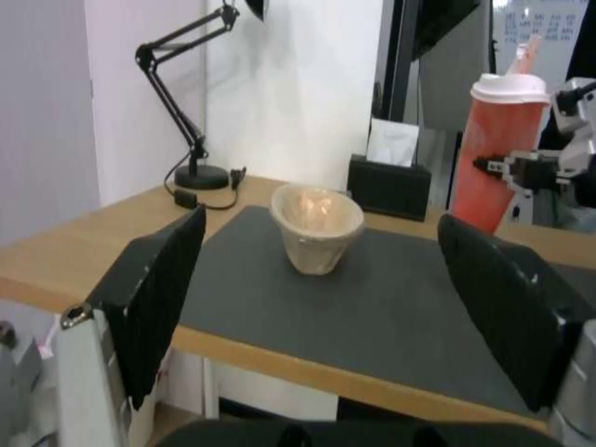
Between the point at [225, 144] and the point at [34, 246], the lens is nearest to the point at [34, 246].
In this photo, of the point at [223, 58] and the point at [398, 90], the one closer to the camera is the point at [398, 90].
The camera is separated from the point at [193, 132] by 819 mm.
The point at [38, 224] and the point at [193, 132] are 526 mm apart.
The point at [38, 224] lies at roughly 887 mm from the camera.
The point at [34, 246] lies at a distance from the point at [225, 144] of about 589 mm.
The distance between the lens and the point at [76, 70] is 940 mm.
